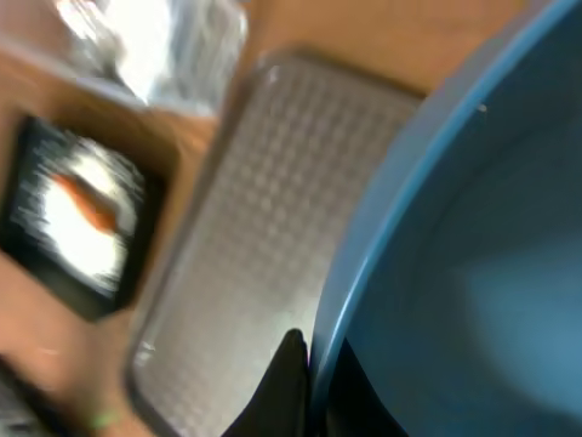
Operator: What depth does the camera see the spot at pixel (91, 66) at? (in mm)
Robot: In camera coordinates, the spot at pixel (91, 66) has a depth of 465 mm.
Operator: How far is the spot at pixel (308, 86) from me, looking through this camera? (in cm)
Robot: Relative to the camera, the spot at pixel (308, 86) sits at a depth of 35.8 cm.
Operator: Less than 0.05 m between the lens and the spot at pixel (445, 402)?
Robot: no
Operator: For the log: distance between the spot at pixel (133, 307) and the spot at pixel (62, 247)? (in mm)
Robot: The distance separating the spot at pixel (133, 307) and the spot at pixel (62, 247) is roughly 156 mm.
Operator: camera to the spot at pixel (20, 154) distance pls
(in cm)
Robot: The spot at pixel (20, 154) appears at a camera distance of 53.7 cm.
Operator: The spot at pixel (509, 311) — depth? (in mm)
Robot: The estimated depth of the spot at pixel (509, 311) from the camera is 128 mm.
